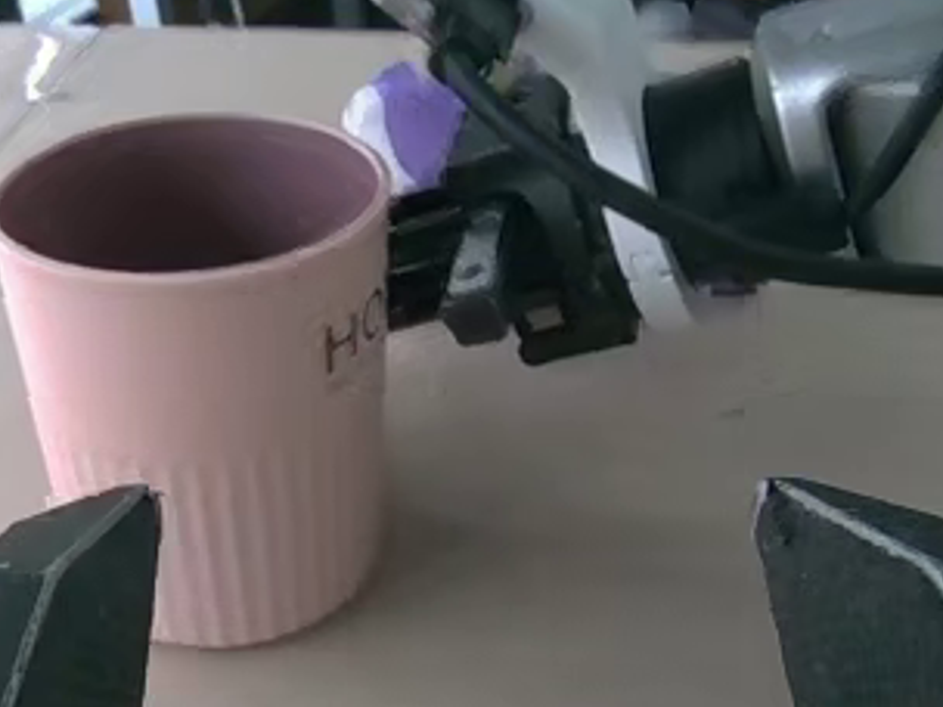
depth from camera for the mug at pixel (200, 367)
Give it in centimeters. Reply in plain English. The mug at pixel (200, 367) is at a depth of 22.3 cm.
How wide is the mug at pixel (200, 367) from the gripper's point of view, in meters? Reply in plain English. From the image, the width of the mug at pixel (200, 367) is estimated at 0.072 m.
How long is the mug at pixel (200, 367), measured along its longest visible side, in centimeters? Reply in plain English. The real-world length of the mug at pixel (200, 367) comes to approximately 11.4 cm.
